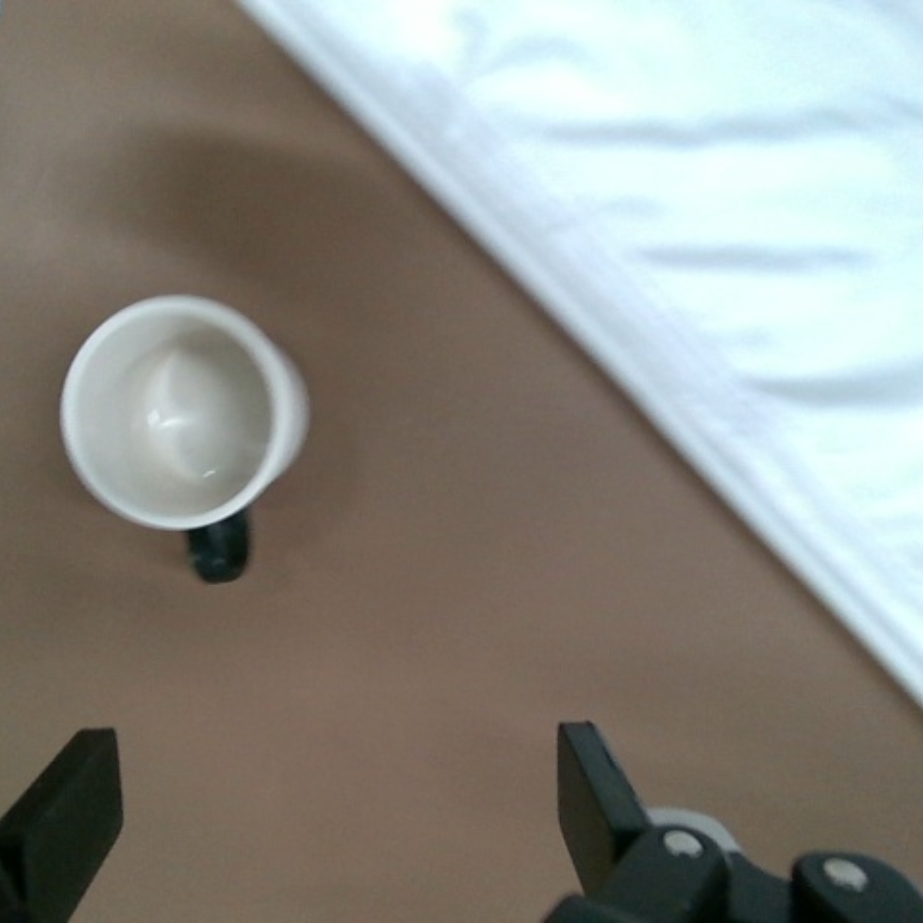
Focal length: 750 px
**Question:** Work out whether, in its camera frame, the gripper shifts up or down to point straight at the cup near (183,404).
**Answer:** up

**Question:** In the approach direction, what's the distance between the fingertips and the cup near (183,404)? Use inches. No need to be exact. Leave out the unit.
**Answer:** 9

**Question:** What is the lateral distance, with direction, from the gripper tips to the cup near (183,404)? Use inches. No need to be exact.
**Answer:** left: 4

